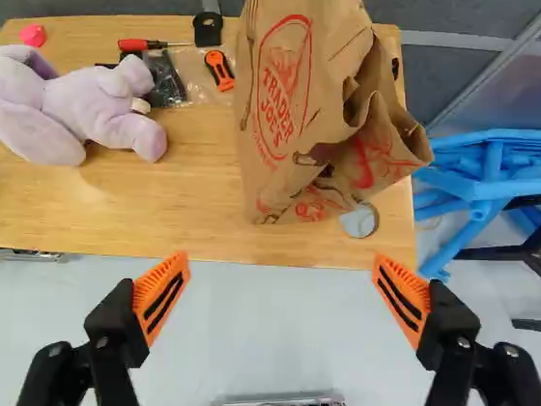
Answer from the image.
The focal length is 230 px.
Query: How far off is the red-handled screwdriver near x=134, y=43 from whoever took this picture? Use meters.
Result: 0.558 metres
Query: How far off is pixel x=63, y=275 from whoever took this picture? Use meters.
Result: 1.161 metres
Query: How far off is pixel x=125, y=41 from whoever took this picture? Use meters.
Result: 0.556 metres
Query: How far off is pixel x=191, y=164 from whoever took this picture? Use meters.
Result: 0.500 metres
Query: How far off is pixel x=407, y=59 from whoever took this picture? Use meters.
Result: 0.710 metres
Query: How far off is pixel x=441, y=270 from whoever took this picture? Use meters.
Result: 1.039 metres
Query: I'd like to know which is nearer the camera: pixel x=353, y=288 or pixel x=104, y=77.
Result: Pixel x=104, y=77
